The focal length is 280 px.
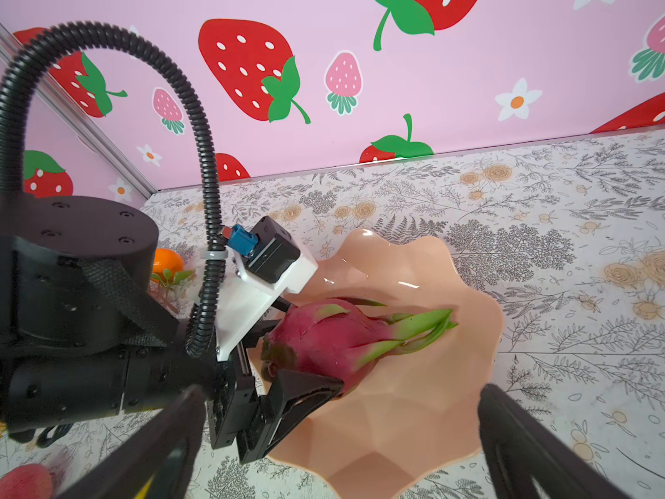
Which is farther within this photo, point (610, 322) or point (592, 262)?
point (592, 262)

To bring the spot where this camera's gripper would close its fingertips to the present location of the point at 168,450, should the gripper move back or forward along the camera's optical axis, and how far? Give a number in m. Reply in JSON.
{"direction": "back", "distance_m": 0.017}

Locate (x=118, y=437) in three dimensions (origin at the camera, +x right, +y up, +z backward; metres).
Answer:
(-0.277, -0.228, -0.378)

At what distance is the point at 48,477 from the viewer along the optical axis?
355 mm

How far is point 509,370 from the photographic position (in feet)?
0.896

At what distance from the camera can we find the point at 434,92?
45.4cm

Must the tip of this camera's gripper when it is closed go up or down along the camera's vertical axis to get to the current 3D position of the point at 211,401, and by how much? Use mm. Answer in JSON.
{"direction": "down", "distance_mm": 48}

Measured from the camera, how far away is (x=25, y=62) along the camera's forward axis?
0.106m

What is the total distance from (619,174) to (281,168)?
594 millimetres

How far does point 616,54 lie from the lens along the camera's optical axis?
0.358 meters

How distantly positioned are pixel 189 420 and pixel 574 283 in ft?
1.229

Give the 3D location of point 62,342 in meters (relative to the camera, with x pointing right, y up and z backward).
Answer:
(-0.124, -0.040, -0.134)

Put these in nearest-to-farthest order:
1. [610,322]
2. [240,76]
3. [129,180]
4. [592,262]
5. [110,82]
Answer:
[610,322] < [592,262] < [240,76] < [110,82] < [129,180]

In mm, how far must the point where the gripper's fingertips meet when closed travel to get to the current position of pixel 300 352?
121

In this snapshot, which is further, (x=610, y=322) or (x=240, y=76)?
(x=240, y=76)

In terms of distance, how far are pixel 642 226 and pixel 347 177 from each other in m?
0.422

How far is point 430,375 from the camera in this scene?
28.1 cm

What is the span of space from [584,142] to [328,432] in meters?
0.516

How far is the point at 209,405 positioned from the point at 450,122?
512 mm

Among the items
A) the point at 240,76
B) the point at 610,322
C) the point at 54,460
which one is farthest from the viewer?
the point at 240,76

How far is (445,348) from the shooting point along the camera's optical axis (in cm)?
28.4

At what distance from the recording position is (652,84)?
1.216 feet

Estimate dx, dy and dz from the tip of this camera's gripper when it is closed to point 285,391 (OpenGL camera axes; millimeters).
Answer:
(-33, -39, -91)

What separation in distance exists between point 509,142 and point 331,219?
1.112ft

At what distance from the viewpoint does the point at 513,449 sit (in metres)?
0.076

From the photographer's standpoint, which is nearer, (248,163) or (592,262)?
(592,262)

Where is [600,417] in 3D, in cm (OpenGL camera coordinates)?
(22.7, -13.3, -23.1)
